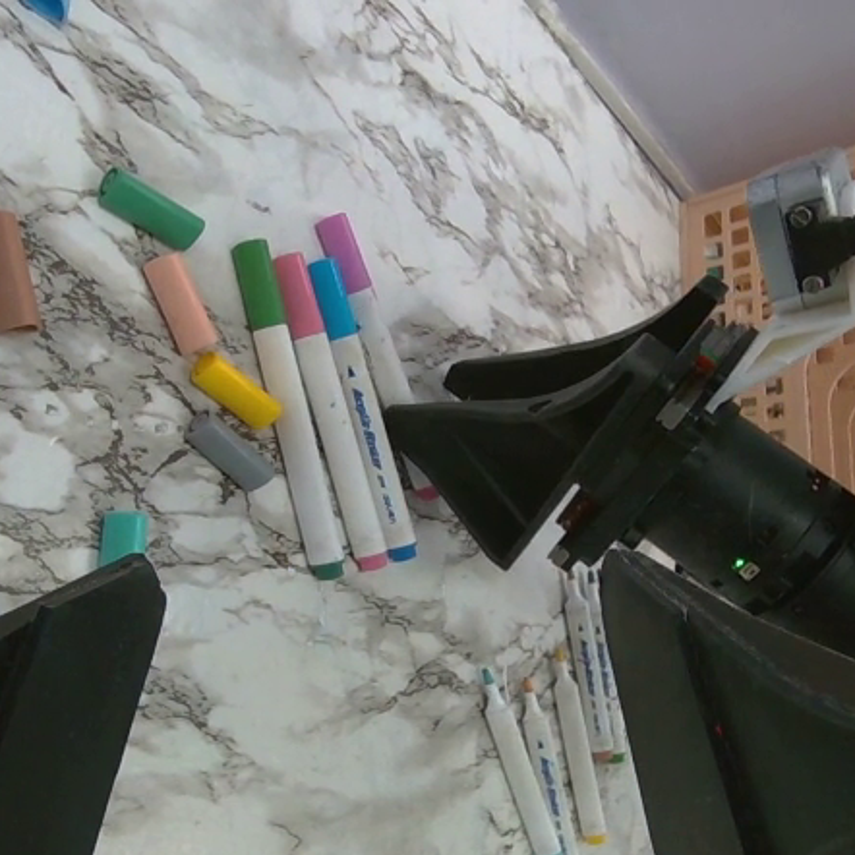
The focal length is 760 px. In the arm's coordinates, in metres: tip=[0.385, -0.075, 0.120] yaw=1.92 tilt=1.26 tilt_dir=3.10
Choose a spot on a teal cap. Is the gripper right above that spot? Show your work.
Teal cap: pixel (126, 527)
Spot straight below the gripper: (102, 587)
Error right in the picture ≈ 0.002 m
Error up in the picture ≈ 0.017 m
Picture right, in the arm's axes = (cos(yaw), sin(yaw)) = (cos(1.92), sin(1.92)) = (-0.342, 0.940)
Picture up, in the arm's axes = (-sin(yaw), cos(yaw)) = (-0.940, -0.342)
Move = error right × picture right + error up × picture up = 0.002 × (-0.342, 0.940) + 0.017 × (-0.940, -0.342) = (-0.017, -0.004) m
Target = tip + move = (0.385, -0.075) + (-0.017, -0.004) = (0.368, -0.079) m
Distance to move = √((-0.017)² + (-0.004)²) = 0.017 m
Lined up (within 0.02 m)? 0.017 < 0.02, so yes
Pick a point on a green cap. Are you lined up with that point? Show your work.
Green cap: pixel (250, 256)
Spot straight below the gripper: (102, 587)
Error right in the picture ≈ 0.038 m
Error up in the picture ≈ 0.114 m
Picture right, in the arm's axes = (cos(yaw), sin(yaw)) = (cos(1.92), sin(1.92)) = (-0.342, 0.940)
Picture up, in the arm's axes = (-sin(yaw), cos(yaw)) = (-0.940, -0.342)
Move = error right × picture right + error up × picture up = 0.038 × (-0.342, 0.940) + 0.114 × (-0.940, -0.342) = (-0.120, -0.003) m
Target = tip + move = (0.385, -0.075) + (-0.120, -0.003) = (0.265, -0.078) m
Distance to move = √((-0.120)² + (-0.003)²) = 0.120 m
Lined up (within 0.02 m)? 0.120 ≥ 0.02, so no
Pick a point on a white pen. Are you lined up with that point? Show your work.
White pen: pixel (500, 720)
Spot straight below the gripper: (102, 587)
Error right in the picture ≈ 0.197 m
Error up in the picture ≈ -0.053 m
Picture right, in the arm's axes = (cos(yaw), sin(yaw)) = (cos(1.92), sin(1.92)) = (-0.342, 0.940)
Picture up, in the arm's axes = (-sin(yaw), cos(yaw)) = (-0.940, -0.342)
Move = error right × picture right + error up × picture up = 0.197 × (-0.342, 0.940) + (-0.053) × (-0.940, -0.342) = (-0.018, 0.203) m
Target = tip + move = (0.385, -0.075) + (-0.018, 0.203) = (0.367, 0.128) m
Distance to move = √((-0.018)² + 0.203²) = 0.204 m
Lined up (within 0.02 m)? 0.204 ≥ 0.02, so no
